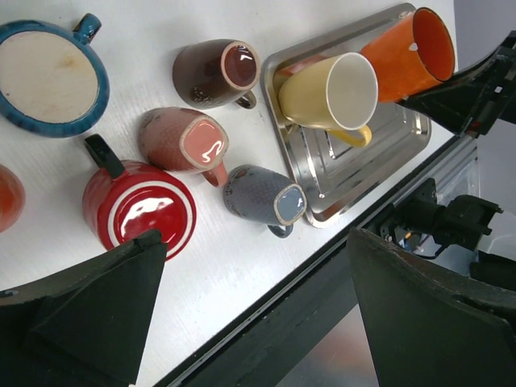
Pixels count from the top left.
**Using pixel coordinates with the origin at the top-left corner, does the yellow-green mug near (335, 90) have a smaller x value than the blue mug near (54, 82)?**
No.

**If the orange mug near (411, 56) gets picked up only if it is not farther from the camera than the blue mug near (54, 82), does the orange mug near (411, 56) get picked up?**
No.

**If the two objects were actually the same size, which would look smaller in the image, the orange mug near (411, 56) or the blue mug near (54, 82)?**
The orange mug.

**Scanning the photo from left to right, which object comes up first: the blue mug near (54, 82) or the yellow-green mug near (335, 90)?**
The blue mug.

